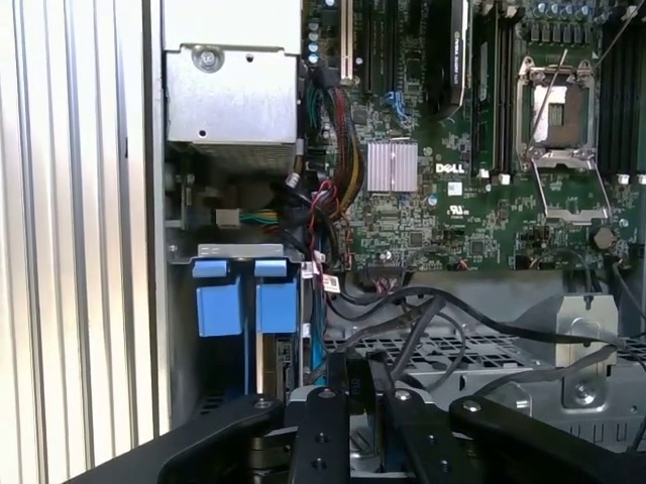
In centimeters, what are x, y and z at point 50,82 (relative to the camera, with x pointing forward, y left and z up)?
(33.2, 22.8, 13.9)

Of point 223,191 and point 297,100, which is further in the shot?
point 223,191

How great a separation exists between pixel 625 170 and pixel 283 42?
13.81 inches

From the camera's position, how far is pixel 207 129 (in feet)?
0.63

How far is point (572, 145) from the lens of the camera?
36.6 cm

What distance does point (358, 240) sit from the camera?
1.152 feet

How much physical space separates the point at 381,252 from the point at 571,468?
279 mm

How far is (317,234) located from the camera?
0.990 feet

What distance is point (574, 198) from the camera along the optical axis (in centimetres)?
37.4

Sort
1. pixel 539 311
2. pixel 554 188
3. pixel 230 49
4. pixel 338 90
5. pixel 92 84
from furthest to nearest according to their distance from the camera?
1. pixel 554 188
2. pixel 92 84
3. pixel 539 311
4. pixel 338 90
5. pixel 230 49

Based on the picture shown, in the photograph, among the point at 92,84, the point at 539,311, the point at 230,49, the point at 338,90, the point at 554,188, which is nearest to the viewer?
the point at 230,49

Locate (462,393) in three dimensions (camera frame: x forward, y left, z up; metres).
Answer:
(0.286, -0.101, -0.105)

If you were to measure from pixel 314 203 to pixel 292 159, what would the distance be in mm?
34

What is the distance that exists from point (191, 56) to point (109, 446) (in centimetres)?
33.6

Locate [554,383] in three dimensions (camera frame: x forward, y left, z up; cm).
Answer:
(29.4, -17.3, -10.2)

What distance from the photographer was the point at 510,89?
35.1 centimetres

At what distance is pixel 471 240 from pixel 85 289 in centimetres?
34.5

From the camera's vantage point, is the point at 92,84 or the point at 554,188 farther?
the point at 554,188

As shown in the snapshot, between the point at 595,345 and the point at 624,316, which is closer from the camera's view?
the point at 595,345

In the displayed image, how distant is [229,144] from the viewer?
0.652ft

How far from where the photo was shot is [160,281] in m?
0.19

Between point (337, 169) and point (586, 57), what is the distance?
274mm

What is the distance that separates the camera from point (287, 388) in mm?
219
